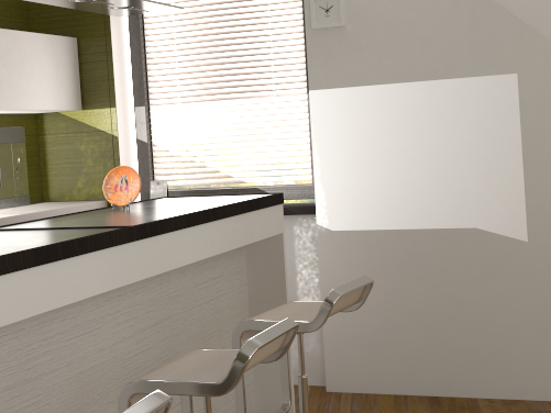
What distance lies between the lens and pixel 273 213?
4652 mm

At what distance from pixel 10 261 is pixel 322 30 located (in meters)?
2.82

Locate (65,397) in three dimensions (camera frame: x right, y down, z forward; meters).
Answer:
(-0.72, 0.65, 3.35)

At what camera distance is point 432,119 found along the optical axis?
499 cm

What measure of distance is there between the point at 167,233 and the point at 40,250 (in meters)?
0.82

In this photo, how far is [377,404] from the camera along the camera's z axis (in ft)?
16.5

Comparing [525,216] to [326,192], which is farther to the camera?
[326,192]

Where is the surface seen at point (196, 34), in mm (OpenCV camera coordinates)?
(-469, -1019, 5759)

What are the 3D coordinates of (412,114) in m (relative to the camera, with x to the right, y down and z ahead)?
(0.71, -0.47, 5.02)

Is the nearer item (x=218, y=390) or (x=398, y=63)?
(x=218, y=390)

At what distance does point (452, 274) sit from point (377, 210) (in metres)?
0.51

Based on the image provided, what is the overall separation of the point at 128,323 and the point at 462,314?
6.52ft

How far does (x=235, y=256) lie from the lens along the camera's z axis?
474cm

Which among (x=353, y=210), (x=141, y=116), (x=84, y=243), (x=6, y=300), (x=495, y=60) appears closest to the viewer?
(x=6, y=300)

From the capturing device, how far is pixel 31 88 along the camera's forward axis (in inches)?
211

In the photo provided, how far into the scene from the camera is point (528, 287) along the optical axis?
489cm

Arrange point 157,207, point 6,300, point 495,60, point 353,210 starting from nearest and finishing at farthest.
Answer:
point 6,300 → point 157,207 → point 495,60 → point 353,210

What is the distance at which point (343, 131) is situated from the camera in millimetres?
5163

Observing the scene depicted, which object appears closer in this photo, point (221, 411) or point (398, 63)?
point (221, 411)

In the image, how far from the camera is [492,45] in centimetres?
485

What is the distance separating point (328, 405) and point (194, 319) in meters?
1.14

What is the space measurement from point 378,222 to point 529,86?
1.04m

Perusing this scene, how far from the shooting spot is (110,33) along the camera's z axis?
18.8 feet
